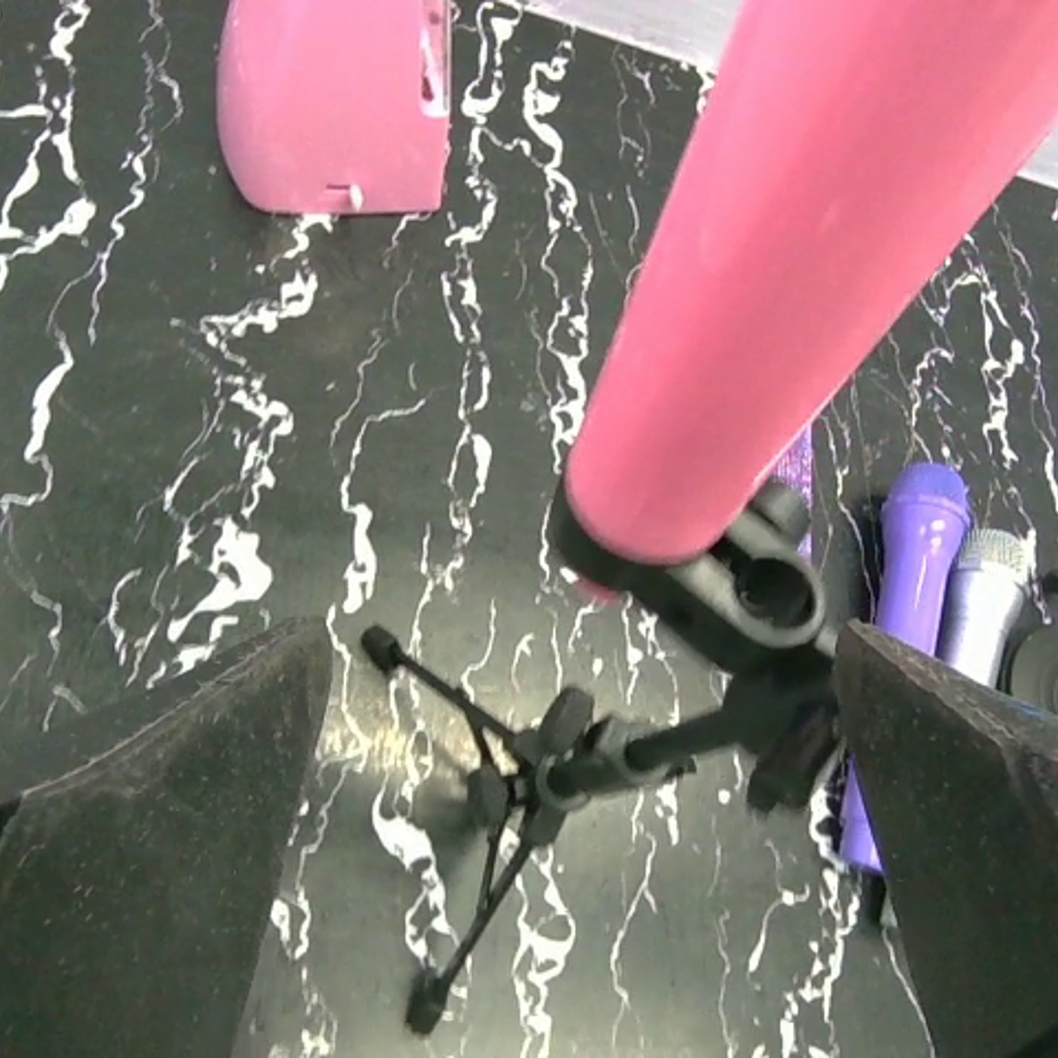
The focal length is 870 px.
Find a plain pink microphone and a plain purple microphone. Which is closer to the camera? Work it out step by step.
Plain pink microphone: at (865, 126), depth ≈ 8.7 cm
Plain purple microphone: at (924, 512), depth ≈ 48.9 cm
Comparison: 8.7 < 48.9
Closer to the camera: plain pink microphone
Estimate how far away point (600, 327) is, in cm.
50.6
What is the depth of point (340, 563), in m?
0.40
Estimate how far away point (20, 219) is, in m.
0.41
